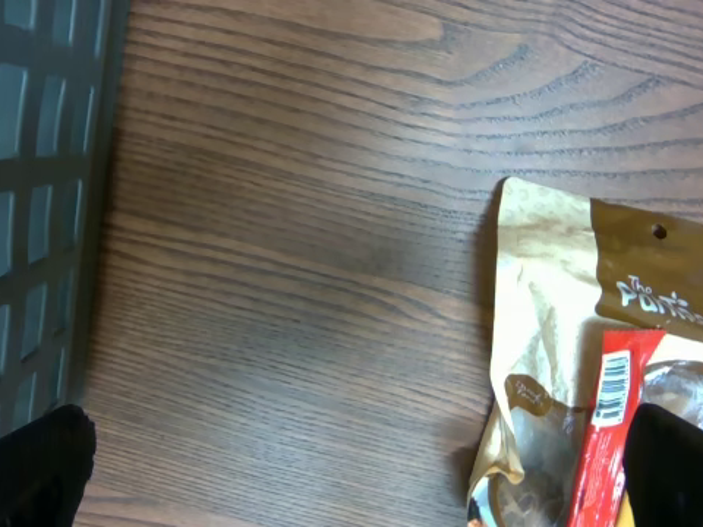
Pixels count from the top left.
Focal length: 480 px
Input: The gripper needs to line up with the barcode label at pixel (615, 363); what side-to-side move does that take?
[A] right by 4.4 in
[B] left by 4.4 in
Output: [A] right by 4.4 in
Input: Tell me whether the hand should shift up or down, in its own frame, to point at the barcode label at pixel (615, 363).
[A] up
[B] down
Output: [B] down
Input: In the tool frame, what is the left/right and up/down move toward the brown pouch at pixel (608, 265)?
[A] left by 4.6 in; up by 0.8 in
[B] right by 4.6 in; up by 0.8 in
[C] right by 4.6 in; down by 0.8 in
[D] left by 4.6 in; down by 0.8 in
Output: [C] right by 4.6 in; down by 0.8 in
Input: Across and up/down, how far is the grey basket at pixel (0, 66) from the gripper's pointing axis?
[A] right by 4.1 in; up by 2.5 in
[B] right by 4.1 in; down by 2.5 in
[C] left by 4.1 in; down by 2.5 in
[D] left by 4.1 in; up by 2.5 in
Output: [D] left by 4.1 in; up by 2.5 in
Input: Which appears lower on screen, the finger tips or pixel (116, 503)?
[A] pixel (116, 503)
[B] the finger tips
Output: [A] pixel (116, 503)
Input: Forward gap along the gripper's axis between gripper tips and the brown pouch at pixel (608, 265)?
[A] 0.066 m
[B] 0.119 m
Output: [B] 0.119 m
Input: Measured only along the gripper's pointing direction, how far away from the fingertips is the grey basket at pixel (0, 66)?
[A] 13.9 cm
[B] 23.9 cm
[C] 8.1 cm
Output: [C] 8.1 cm
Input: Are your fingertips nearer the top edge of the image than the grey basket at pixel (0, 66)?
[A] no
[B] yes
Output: [A] no
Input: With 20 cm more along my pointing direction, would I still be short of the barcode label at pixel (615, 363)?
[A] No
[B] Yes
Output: [A] No
